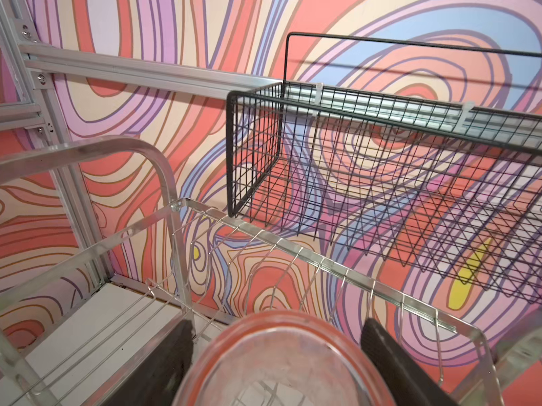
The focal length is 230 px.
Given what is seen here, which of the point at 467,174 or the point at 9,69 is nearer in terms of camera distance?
the point at 467,174

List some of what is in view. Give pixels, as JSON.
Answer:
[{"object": "clear cup", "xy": [285, 369]}]

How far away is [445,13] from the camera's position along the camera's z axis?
23.9cm

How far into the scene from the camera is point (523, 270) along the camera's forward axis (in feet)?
1.048

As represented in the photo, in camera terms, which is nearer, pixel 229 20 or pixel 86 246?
pixel 229 20

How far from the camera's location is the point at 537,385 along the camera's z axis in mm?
384

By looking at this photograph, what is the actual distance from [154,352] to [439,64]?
35.2 cm

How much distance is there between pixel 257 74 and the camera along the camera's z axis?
31.4 centimetres

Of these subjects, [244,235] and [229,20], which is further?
[244,235]

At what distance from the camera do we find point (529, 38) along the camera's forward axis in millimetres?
229

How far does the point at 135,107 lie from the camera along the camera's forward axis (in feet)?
1.266

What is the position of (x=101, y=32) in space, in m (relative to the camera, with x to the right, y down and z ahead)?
(-0.255, -0.241, 0.344)

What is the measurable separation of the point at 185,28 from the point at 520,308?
62.5 cm

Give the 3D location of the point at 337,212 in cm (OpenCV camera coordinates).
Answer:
(10.7, 1.5, 36.7)

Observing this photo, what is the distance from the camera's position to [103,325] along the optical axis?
0.477 m

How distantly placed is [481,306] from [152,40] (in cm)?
63.4

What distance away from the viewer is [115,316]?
496 mm

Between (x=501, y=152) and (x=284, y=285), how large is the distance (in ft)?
1.252
